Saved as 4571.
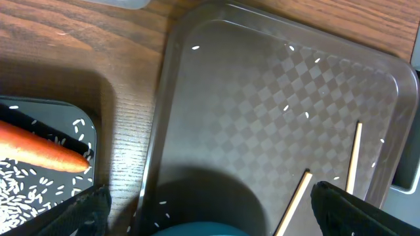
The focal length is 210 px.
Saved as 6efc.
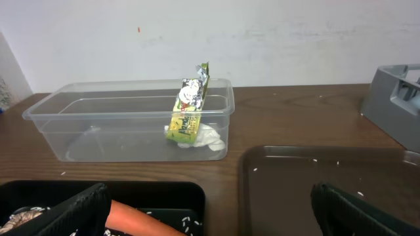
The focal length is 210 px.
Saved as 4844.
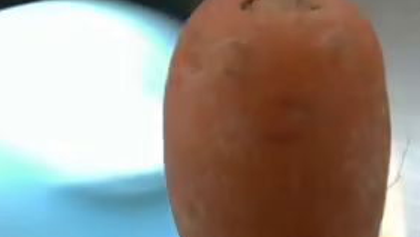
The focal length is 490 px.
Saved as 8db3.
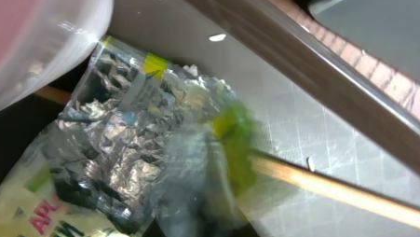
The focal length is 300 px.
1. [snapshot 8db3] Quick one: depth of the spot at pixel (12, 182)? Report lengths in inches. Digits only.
3.9
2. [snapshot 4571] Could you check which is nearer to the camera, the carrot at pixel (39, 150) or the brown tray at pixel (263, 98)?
carrot
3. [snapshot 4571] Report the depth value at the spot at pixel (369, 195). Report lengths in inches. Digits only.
11.0
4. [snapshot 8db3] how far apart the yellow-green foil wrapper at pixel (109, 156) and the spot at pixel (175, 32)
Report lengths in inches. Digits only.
2.1
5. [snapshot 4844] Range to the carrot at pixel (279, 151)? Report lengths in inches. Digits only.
2.5
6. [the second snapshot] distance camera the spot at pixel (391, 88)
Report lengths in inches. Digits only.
15.3
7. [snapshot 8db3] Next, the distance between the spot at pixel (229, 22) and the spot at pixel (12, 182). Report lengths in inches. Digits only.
3.7
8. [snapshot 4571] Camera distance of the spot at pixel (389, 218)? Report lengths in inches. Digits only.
2.4
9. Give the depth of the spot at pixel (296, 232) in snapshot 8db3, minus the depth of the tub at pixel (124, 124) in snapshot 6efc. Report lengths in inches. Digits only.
-6.6
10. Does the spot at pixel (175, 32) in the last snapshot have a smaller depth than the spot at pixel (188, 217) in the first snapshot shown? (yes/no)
Yes.
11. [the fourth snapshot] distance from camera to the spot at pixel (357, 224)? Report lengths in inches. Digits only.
5.7
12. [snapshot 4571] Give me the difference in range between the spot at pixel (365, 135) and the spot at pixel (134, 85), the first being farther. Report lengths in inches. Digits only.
2.6
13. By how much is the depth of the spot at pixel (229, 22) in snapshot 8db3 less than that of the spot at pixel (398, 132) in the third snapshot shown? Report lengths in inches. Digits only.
3.6
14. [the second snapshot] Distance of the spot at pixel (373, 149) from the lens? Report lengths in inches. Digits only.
13.6
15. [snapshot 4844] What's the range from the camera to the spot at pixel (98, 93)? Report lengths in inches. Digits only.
8.7
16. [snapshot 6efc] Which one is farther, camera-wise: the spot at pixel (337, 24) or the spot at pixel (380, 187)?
spot at pixel (337, 24)
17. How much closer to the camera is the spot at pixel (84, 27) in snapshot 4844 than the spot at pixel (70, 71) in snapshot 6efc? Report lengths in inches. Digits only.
15.9
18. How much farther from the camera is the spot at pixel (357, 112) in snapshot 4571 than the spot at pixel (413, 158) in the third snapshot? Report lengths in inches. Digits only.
1.7
